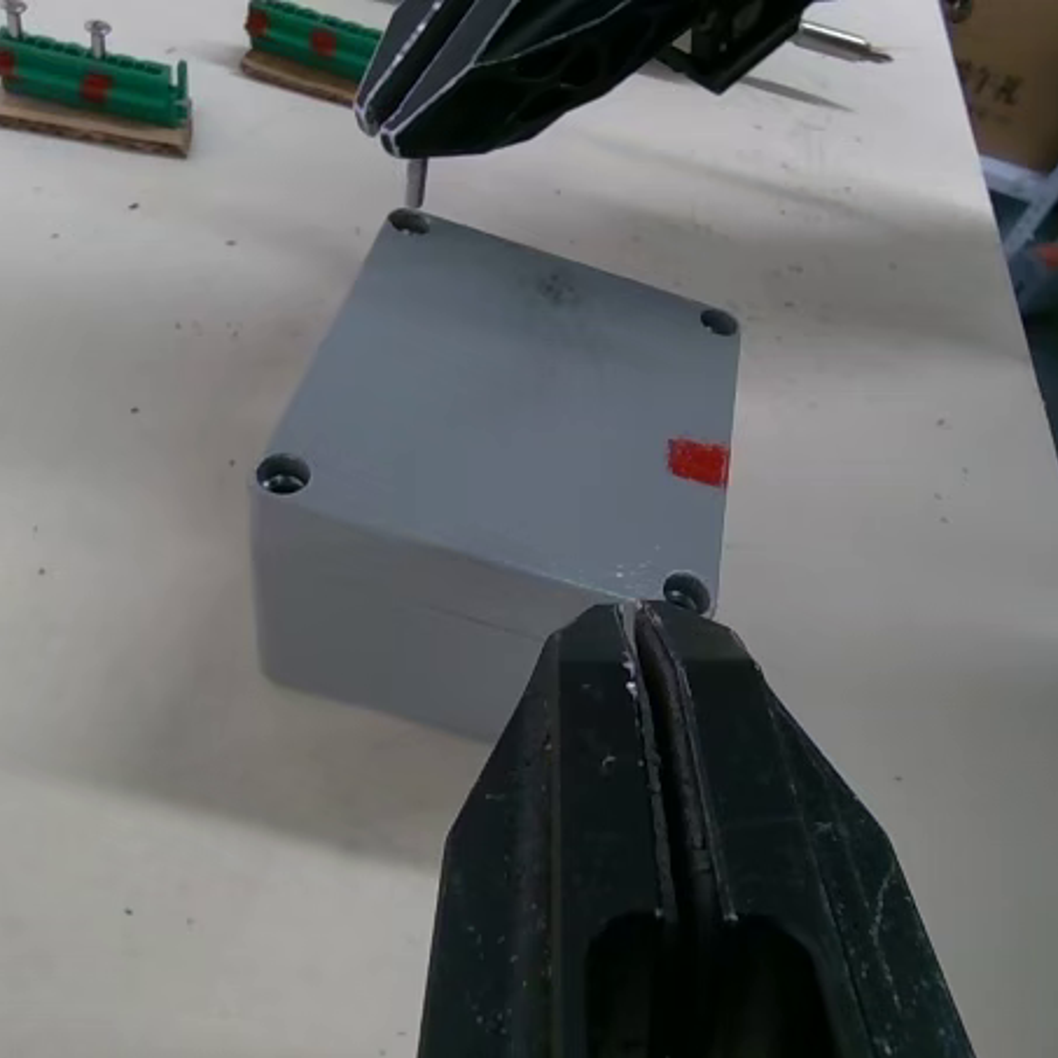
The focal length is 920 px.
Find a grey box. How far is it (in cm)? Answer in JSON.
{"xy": [381, 634], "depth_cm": 15.3}
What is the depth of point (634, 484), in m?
0.151
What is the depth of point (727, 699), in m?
0.073
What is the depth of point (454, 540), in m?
0.135
